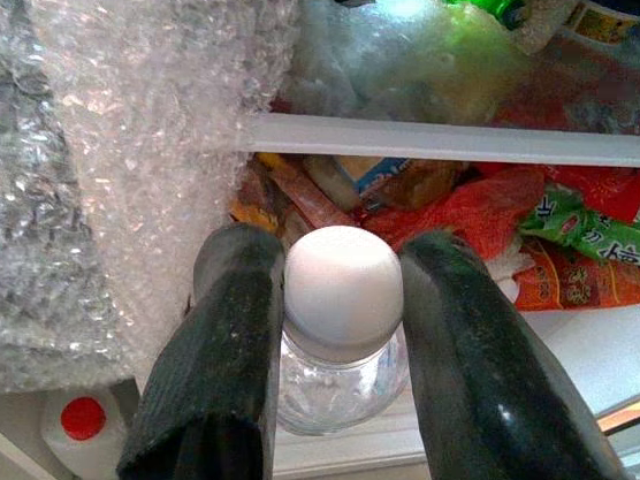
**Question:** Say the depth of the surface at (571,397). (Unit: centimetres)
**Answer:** 6.0 cm

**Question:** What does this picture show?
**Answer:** It shows a gripper at a white-topped clear container in front of a cold-storage compartment packed with bagged food.

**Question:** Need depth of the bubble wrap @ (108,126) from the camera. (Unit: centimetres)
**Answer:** 13.5 cm

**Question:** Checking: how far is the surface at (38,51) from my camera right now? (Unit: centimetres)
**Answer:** 11.0 cm

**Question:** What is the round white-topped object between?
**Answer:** It is between the two dark gripper fingers.

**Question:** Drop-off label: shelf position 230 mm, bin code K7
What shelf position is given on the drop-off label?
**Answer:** 230 mm

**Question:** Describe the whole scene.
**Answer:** Two dark gripper fingers are on either side of a clear container with a rounded white top, in front of what looks like the inside of a fridge or freezer. Colourful food packages and bags fill the space behind it, below a pale shelf edge. Bubble wrap hangs on the left, with a red-capped bottle beneath it.

